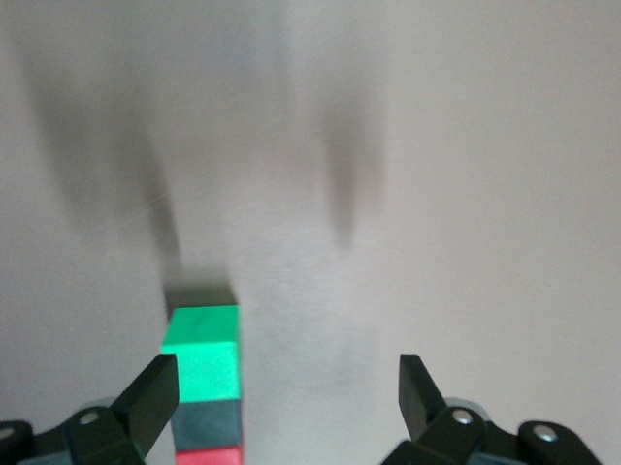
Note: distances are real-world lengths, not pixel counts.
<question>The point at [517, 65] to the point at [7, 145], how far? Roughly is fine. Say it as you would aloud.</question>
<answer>Twenty-four centimetres.</answer>
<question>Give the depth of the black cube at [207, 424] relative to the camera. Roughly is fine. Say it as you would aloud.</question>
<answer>Seventeen centimetres.</answer>
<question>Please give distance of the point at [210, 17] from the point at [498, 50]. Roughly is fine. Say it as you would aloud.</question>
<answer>Thirteen centimetres.</answer>
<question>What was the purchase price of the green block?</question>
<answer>The price of the green block cannot be determined from the photo.</answer>
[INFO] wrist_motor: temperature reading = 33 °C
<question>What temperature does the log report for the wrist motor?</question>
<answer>33 °C</answer>
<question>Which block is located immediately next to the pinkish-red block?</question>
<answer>The dark grey block is immediately next to the pinkish-red block.</answer>
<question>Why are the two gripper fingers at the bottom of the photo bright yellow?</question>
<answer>They are black, not yellow.</answer>
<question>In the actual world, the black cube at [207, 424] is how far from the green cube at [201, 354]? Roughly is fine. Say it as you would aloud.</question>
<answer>Four centimetres.</answer>
